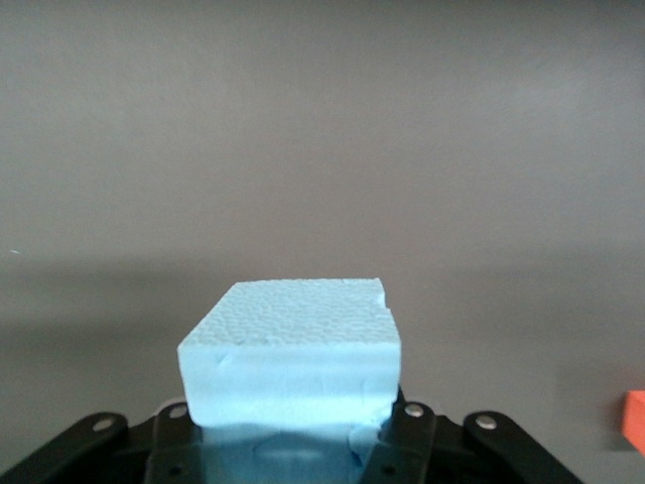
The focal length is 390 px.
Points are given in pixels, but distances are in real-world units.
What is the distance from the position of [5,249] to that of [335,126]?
42.6 cm

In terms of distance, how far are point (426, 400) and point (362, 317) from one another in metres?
0.420

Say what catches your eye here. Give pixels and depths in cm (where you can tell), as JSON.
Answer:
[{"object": "small light sky-blue matte cube", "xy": [292, 354], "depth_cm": 10.3}, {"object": "orange block", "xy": [636, 421]}]

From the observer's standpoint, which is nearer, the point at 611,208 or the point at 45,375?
the point at 611,208

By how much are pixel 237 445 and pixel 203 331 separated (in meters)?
0.033

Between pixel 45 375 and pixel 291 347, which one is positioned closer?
pixel 291 347

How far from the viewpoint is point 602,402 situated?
47.6cm

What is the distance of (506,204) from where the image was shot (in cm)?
43.0

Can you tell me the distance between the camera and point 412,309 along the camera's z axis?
46.2 centimetres

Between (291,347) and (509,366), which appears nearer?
(291,347)

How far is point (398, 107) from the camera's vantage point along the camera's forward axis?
1.358 feet

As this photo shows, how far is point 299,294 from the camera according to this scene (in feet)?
0.486

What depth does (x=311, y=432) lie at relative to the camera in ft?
0.353

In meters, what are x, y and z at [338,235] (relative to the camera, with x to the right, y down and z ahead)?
(0.015, -0.009, 0.448)

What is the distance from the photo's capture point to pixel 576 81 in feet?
1.308

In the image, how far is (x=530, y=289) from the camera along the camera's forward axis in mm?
449

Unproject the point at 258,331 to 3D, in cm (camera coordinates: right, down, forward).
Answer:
(-1.9, 2.5, 11.3)

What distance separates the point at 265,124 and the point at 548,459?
1.301 ft
